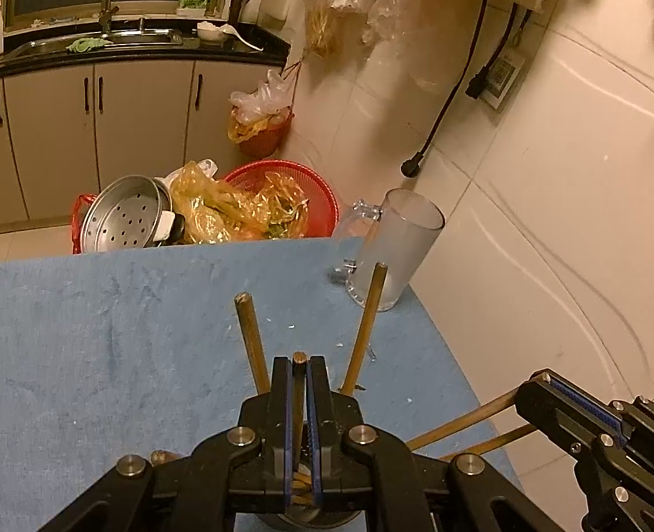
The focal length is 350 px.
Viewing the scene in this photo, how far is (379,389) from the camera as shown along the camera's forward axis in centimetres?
38.6

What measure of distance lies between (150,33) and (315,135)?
3.083ft

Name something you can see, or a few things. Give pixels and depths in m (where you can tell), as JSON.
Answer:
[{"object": "frosted glass mug", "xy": [399, 257]}, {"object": "metal steamer pan", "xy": [124, 222], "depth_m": 0.699}, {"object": "small metal cup", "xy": [313, 516]}, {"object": "white wall", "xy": [578, 227], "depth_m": 0.383}, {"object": "blue cloth", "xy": [64, 342], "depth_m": 0.288}, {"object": "red basket", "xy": [293, 193], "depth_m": 0.884}]

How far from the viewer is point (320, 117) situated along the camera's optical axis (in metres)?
0.978

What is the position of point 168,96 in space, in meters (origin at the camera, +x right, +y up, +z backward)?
(-0.559, 0.624, -1.068)

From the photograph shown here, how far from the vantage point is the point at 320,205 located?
0.858 metres

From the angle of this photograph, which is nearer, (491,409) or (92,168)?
(491,409)

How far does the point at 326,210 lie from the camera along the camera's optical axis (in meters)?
0.846

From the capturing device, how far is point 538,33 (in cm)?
36.5

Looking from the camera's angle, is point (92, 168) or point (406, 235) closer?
point (406, 235)

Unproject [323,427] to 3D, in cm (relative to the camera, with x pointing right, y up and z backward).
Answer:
(0.0, -4.1, -8.1)

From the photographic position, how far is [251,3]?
1283 millimetres

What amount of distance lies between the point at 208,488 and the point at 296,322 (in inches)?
14.09

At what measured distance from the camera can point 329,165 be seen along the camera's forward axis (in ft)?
3.138

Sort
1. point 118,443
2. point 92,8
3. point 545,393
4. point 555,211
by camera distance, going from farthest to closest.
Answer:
1. point 92,8
2. point 555,211
3. point 118,443
4. point 545,393

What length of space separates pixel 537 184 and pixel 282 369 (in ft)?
1.582

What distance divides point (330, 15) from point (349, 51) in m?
0.116

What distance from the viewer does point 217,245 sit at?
0.462 m
